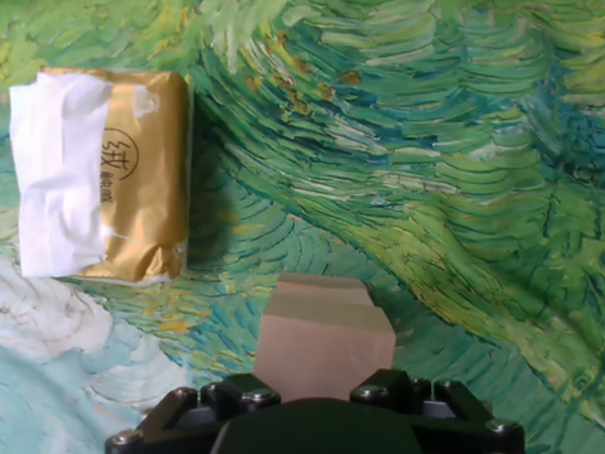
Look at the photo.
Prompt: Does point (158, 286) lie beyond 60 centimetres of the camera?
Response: no

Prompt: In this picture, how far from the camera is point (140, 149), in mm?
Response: 361 millimetres

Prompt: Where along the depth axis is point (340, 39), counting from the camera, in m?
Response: 0.413 metres

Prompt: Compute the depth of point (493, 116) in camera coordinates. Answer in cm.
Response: 41.3 centimetres

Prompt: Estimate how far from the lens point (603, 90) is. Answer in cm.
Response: 41.2 centimetres

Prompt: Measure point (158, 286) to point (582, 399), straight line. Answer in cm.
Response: 32.6 centimetres

